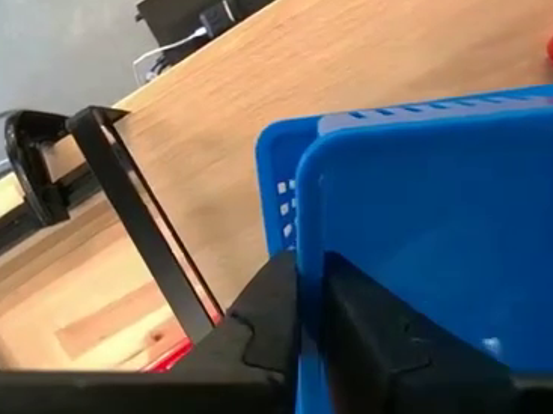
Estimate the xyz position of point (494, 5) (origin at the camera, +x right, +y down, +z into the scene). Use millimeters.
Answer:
(87, -80, 191)

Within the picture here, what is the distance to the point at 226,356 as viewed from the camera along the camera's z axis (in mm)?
62

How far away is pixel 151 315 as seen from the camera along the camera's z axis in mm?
359

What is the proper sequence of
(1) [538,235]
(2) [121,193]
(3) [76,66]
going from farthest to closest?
(3) [76,66] > (2) [121,193] > (1) [538,235]

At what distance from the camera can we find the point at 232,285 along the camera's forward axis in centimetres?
20.4

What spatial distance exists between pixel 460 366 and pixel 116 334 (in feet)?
1.116

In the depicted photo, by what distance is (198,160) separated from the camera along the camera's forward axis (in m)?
0.200

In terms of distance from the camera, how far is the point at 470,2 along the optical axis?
0.627 ft

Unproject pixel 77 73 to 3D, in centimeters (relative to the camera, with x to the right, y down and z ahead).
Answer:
(-47.5, -32.0, 114.6)

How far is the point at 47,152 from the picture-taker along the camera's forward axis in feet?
1.120

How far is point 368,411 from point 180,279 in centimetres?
12.1

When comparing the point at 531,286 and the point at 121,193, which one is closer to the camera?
the point at 531,286

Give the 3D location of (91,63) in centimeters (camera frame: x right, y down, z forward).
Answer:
(-44.1, -34.1, 114.3)

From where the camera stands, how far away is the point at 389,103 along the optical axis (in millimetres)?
195

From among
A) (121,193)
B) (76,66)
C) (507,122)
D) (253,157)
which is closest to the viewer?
(507,122)

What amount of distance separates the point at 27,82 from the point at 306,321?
125.9 centimetres

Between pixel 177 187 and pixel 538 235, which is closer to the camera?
pixel 538 235

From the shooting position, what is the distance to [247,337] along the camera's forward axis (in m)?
0.067

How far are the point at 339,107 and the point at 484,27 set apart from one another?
6.6 cm

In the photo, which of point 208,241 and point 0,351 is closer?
point 208,241

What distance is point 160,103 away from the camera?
0.199 metres

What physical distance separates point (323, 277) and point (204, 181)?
11.8 cm

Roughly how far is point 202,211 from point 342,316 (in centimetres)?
13.1
